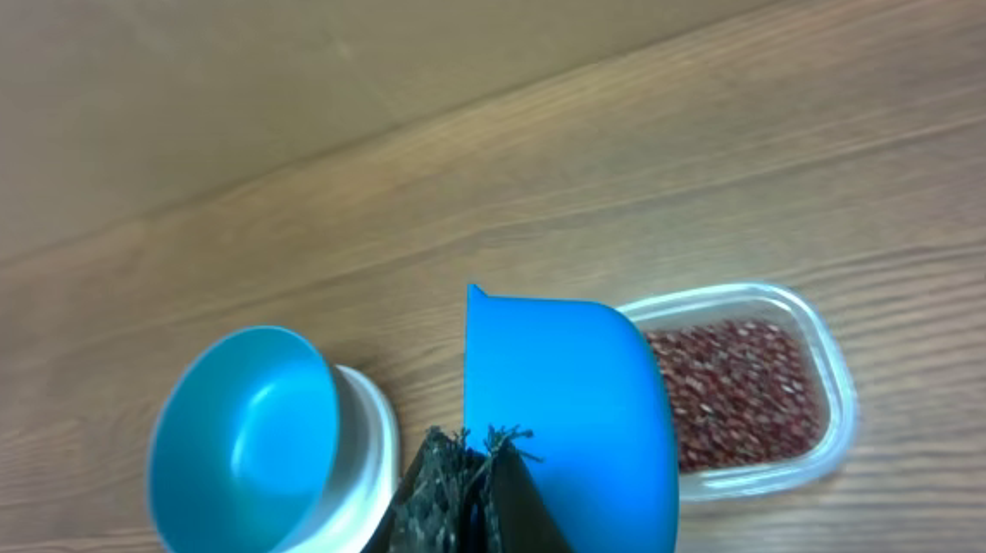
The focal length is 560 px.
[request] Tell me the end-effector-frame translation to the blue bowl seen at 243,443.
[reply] 7.9 in left; 10.2 in down; 11.2 in forward
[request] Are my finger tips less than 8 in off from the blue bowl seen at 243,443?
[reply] nope
